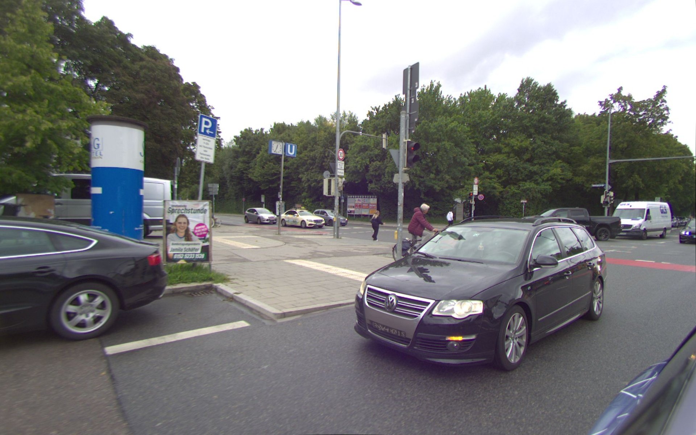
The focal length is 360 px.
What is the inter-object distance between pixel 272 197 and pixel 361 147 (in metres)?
23.5

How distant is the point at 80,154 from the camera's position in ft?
39.8

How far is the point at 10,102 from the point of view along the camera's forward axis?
10820mm

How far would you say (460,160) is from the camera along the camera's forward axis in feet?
119

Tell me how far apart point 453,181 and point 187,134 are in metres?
25.1

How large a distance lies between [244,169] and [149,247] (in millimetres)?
59548

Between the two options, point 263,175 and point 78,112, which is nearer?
point 78,112

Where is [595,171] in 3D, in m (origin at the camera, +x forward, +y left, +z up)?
(37.64, -26.36, 4.21)

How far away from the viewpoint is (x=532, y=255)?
481 cm

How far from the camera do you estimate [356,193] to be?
5100 centimetres

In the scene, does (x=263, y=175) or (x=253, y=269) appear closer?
(x=253, y=269)

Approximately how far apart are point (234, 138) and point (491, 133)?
42.4m

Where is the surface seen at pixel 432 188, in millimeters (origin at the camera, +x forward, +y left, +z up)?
(37410, -9239, 2470)

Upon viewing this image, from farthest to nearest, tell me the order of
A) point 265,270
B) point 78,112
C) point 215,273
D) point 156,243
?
point 78,112, point 265,270, point 215,273, point 156,243

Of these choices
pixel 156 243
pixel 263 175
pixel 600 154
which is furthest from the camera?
pixel 263 175

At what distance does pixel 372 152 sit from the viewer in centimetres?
3812

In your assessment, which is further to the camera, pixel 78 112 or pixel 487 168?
pixel 487 168

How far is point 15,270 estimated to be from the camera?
3.78m

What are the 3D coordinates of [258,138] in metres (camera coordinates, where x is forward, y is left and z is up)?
(59.01, 13.88, 11.87)

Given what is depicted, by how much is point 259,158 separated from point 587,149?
4305 centimetres

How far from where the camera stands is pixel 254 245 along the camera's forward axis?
1294cm

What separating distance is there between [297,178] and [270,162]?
4477mm

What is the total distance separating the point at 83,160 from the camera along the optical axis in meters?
12.3
